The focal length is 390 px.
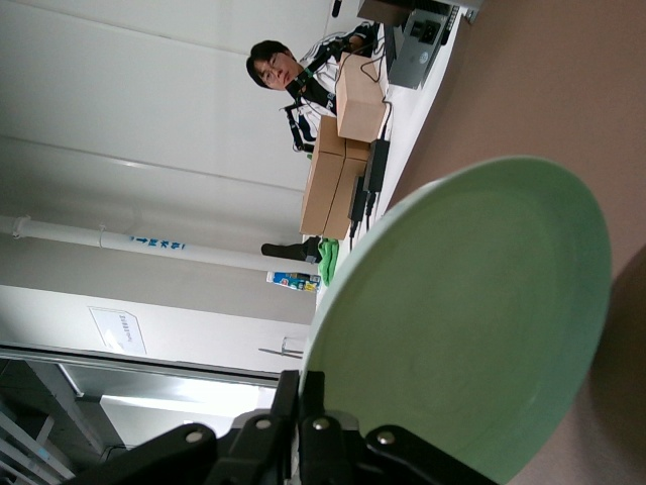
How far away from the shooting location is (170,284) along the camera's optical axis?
109.22 inches

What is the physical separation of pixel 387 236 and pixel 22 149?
10.315 ft

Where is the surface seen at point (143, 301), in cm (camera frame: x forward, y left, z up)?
(268.7, 125.8, -37.7)

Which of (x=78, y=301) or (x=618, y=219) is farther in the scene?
(x=78, y=301)

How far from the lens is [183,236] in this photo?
2935 millimetres

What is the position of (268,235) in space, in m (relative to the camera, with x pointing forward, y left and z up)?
(2.897, 0.422, 0.081)

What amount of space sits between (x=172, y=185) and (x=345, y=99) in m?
2.043

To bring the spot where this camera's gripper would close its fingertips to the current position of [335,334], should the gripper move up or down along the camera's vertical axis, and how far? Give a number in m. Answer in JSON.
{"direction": "up", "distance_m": 0.027}

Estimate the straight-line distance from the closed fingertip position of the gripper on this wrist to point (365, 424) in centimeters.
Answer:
3.6

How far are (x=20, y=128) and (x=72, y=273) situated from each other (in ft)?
3.187

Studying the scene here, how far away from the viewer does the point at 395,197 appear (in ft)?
2.251

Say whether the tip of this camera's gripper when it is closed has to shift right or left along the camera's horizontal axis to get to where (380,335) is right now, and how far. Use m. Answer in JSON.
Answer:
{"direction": "right", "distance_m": 0.034}

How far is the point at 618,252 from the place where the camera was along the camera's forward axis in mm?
216

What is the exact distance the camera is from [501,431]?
8.16 inches

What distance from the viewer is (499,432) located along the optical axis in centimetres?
20.9

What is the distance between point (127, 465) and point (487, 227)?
150mm

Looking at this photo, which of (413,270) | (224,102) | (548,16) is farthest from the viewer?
(224,102)

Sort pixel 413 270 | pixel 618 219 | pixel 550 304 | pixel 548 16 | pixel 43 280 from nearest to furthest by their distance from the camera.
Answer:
pixel 413 270 → pixel 550 304 → pixel 618 219 → pixel 548 16 → pixel 43 280

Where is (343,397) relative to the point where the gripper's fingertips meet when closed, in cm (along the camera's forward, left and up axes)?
(0.3, -1.8, -0.2)

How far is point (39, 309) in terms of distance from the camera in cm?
278.1

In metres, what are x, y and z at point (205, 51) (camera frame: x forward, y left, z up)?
(2.060, 0.641, 1.038)

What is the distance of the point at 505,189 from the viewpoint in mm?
157

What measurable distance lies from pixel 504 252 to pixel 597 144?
0.132 metres

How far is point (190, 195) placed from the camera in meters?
2.688

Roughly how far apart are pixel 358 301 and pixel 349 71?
1000 millimetres

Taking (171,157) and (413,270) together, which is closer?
(413,270)

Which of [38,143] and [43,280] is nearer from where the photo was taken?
[38,143]
